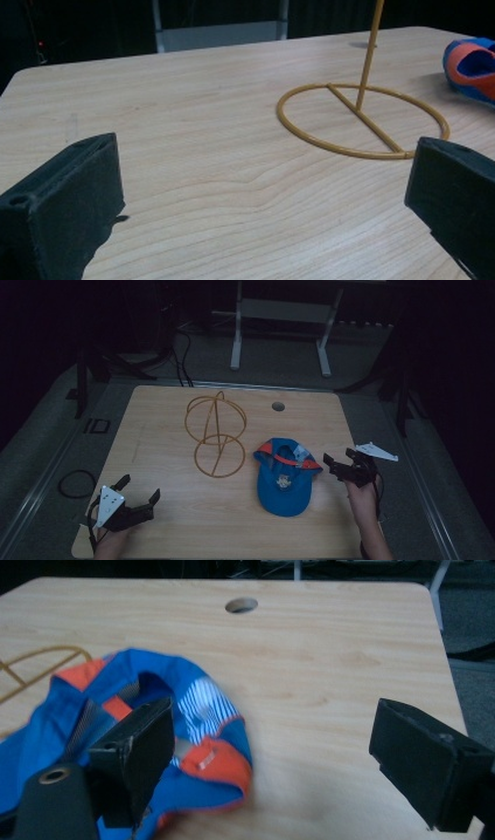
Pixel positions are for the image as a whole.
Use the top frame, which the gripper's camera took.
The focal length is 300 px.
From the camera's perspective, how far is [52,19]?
63.88 inches

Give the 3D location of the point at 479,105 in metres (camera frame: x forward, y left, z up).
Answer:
(0.337, -0.250, 0.037)

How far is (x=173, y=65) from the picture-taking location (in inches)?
17.55

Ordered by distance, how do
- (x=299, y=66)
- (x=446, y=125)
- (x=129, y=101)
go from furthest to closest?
(x=299, y=66)
(x=129, y=101)
(x=446, y=125)

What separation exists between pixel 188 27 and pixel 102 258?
1731mm

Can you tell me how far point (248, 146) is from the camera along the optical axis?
257 mm

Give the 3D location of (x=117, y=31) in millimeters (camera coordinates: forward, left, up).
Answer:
(1464, 646, 538)

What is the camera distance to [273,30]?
1876 mm

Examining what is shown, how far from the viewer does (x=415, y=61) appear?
474 mm

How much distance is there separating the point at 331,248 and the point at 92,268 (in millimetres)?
127

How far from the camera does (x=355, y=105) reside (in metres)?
0.329

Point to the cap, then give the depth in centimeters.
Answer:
(492, 75), 31.2 centimeters

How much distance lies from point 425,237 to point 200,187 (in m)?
0.139

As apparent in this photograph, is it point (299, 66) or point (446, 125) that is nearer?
point (446, 125)

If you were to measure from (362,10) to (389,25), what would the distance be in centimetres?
115.1

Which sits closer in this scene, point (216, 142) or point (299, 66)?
point (216, 142)

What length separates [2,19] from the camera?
41.61 inches

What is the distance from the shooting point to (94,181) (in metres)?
0.075
